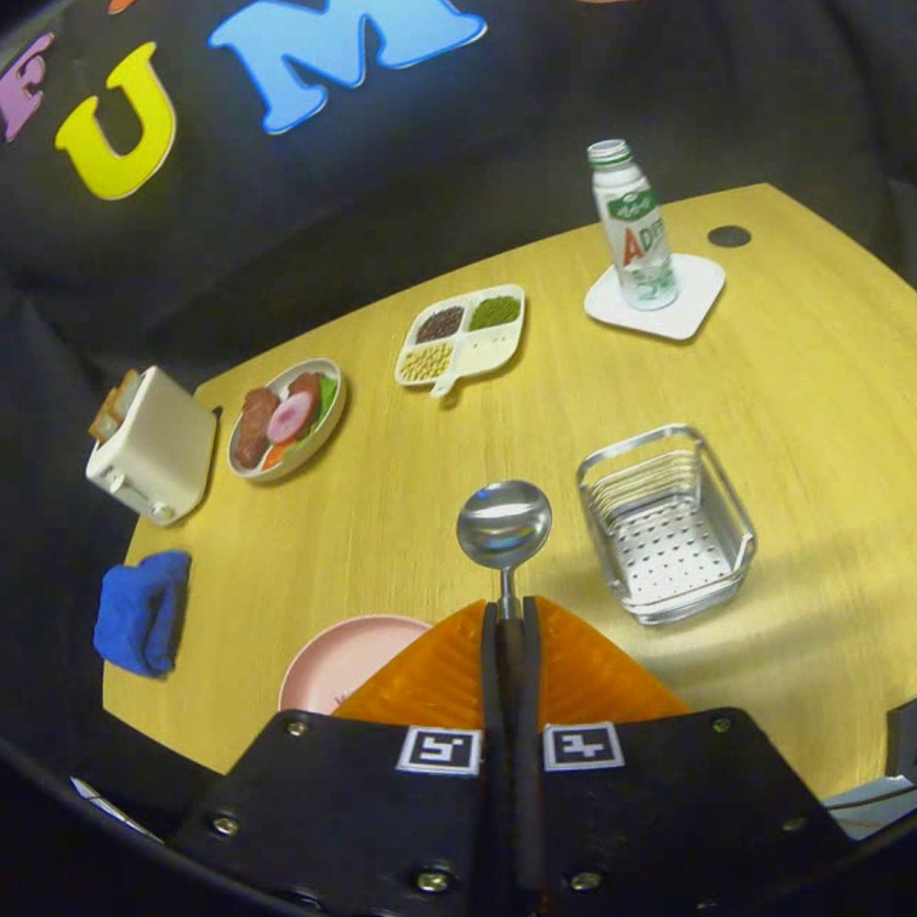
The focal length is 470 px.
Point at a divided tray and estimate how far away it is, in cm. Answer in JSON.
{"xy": [462, 335], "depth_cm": 52.2}
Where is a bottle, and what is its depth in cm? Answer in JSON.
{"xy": [633, 228], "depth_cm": 37.4}
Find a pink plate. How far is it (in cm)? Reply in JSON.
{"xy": [345, 660], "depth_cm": 28.8}
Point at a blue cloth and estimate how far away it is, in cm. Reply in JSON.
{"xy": [143, 613], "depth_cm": 34.0}
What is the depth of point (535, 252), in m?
0.655
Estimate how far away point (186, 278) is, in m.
0.664
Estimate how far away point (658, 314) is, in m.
0.436
